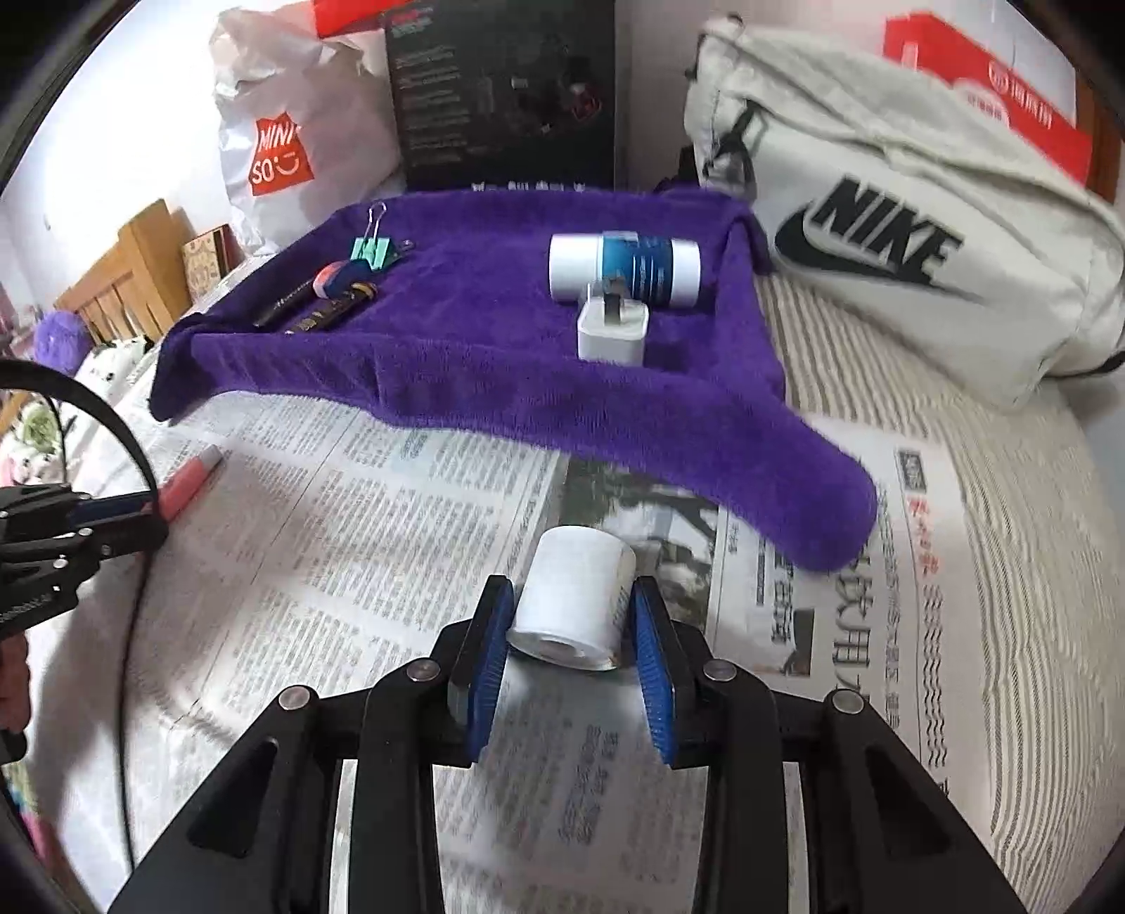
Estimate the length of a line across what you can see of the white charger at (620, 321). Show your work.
Real size ≈ 2.7 cm
Opposite edges: (578, 317), (648, 325)
Size in the image = √((648 - 578)² + (325 - 317)²) = 70 px
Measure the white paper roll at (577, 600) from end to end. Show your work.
Real size ≈ 3.7 cm
Opposite edges: (559, 664), (597, 530)
Size in the image = √((597 - 559)² + (664 - 530)²) = 139 px
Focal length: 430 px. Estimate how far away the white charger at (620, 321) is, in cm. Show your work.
Depth = focal length × real size / size in the image = 430 × 2.7 / 70 = 16.6 cm
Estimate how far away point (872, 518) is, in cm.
11.4
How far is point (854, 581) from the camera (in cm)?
12.2
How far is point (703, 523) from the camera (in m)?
0.141
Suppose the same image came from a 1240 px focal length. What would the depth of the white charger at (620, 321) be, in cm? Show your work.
Depth = focal length × real size / size in the image = 1240 × 2.7 / 70 = 47.8 cm
